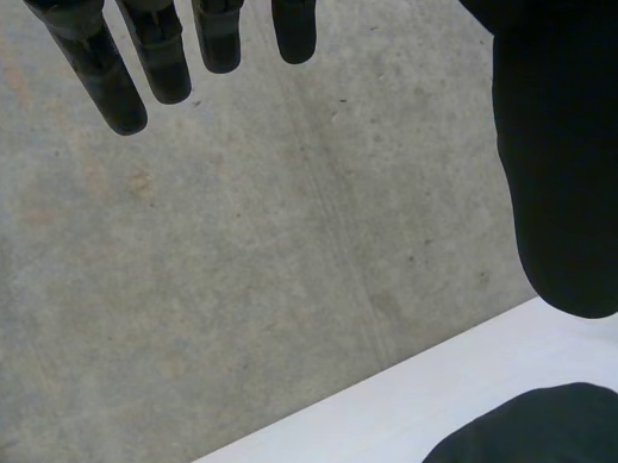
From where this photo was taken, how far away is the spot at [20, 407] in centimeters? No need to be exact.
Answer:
Approx. 63 cm
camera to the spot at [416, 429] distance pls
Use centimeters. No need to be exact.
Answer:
Approx. 57 cm
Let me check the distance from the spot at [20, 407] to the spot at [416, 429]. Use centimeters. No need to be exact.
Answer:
Approx. 53 cm
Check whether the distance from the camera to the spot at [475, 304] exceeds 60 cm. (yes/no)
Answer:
Yes
